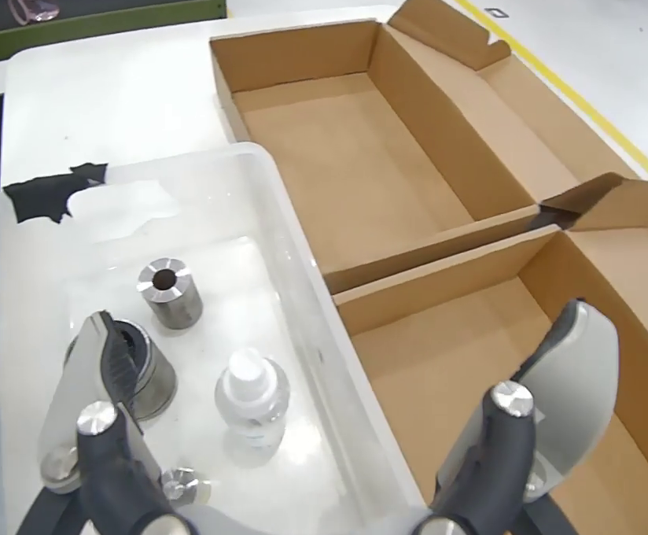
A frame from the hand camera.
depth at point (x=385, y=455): 18 centimeters
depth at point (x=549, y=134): 50 centimeters
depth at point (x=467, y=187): 39 centimeters
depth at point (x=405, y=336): 31 centimeters
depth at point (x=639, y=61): 188 centimeters
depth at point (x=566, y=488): 26 centimeters
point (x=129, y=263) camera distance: 33 centimeters
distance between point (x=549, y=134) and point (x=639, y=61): 212 centimeters
